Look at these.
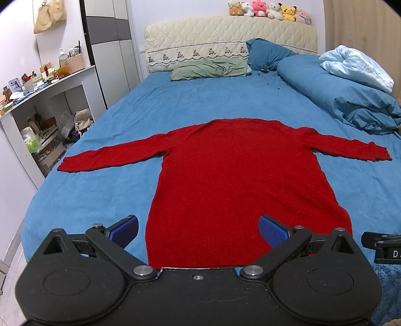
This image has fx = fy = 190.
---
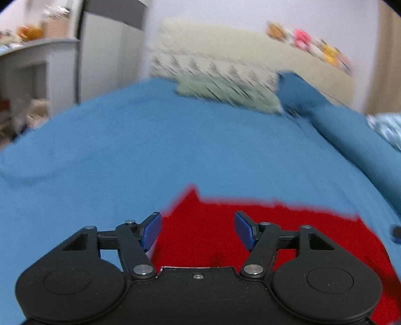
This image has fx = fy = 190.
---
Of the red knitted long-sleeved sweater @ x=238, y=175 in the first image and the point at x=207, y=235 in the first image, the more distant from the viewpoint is the red knitted long-sleeved sweater @ x=238, y=175 in the first image.
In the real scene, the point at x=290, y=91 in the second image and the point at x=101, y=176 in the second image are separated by 142.1 cm, point to point.
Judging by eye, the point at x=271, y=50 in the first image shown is 138.0 cm from the camera.
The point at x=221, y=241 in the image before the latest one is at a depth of 29.9 cm.
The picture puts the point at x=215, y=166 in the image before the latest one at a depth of 47.0 cm.
